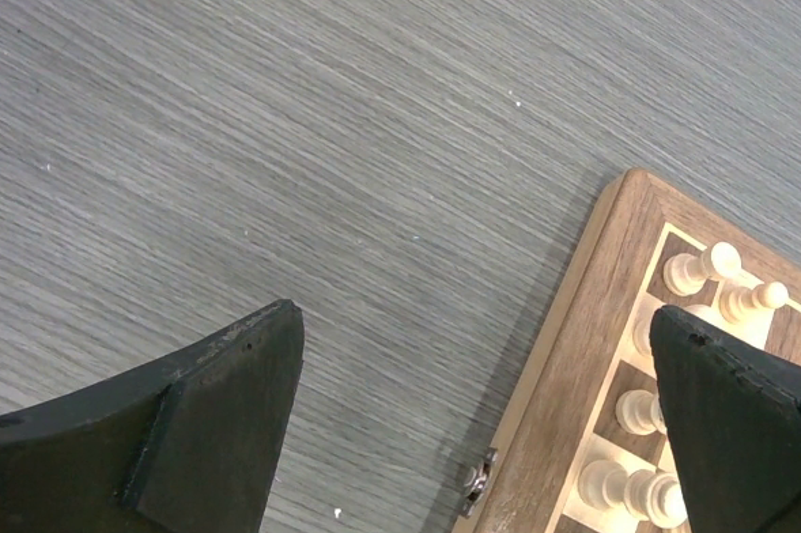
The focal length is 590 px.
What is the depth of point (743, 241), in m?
0.260
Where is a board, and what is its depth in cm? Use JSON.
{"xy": [526, 518], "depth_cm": 20.2}
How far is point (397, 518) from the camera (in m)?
0.212
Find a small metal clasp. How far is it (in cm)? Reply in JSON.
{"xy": [475, 484], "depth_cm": 20.5}
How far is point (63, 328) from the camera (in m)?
0.194
